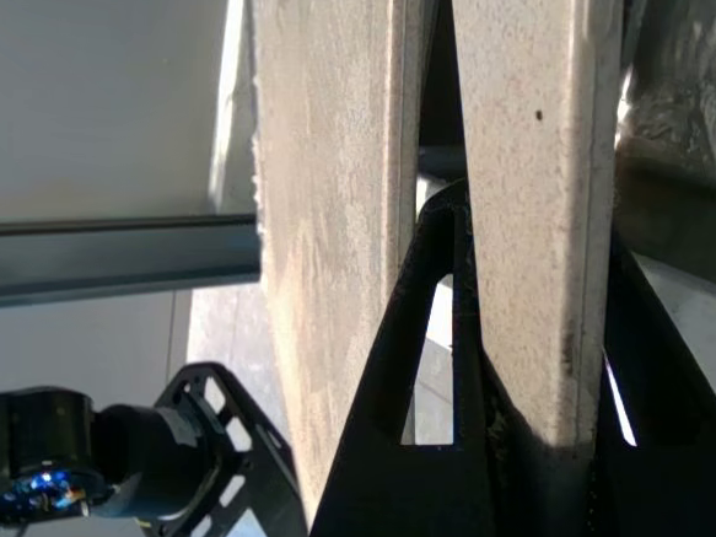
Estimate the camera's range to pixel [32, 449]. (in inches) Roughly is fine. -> About 21 in
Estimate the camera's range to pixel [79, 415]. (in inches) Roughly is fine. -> About 23 in
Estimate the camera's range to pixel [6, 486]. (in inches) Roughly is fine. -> About 21 in
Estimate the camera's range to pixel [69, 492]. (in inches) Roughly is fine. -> About 22 in
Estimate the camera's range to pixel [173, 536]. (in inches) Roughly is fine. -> About 27 in
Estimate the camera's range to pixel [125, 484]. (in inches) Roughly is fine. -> About 24 in
